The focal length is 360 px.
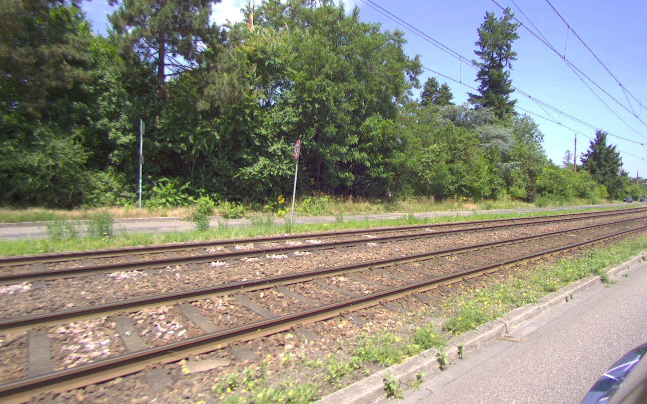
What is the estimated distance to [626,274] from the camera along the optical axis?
7179 millimetres

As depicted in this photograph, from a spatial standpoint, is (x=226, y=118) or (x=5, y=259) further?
(x=226, y=118)

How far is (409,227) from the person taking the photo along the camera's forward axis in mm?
13456

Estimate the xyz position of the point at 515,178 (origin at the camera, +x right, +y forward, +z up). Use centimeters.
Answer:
(2152, 4032, 254)

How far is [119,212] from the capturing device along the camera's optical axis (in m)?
14.2

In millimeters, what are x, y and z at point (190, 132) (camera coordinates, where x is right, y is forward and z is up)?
(-5876, 15883, 2947)

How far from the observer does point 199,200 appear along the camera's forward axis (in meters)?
16.1

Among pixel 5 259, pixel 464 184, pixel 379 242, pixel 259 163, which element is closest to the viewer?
pixel 5 259

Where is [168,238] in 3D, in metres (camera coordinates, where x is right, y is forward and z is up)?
(-3.91, 9.13, -0.89)

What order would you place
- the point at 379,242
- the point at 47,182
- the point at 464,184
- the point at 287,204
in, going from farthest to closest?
the point at 464,184 → the point at 287,204 → the point at 47,182 → the point at 379,242

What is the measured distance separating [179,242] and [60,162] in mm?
7649

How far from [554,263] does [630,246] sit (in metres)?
4.72

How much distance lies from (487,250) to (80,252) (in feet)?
30.7

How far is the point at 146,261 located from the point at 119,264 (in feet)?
1.52

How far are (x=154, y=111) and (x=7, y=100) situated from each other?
5755mm

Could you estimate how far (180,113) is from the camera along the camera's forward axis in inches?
624

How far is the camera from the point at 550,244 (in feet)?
35.4

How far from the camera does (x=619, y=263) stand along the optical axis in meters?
7.67

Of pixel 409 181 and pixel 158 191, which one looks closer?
pixel 158 191

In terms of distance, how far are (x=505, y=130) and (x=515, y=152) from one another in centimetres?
352

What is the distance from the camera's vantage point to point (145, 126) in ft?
51.2

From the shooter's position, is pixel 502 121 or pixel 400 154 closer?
pixel 400 154

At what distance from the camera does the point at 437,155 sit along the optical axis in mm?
28294
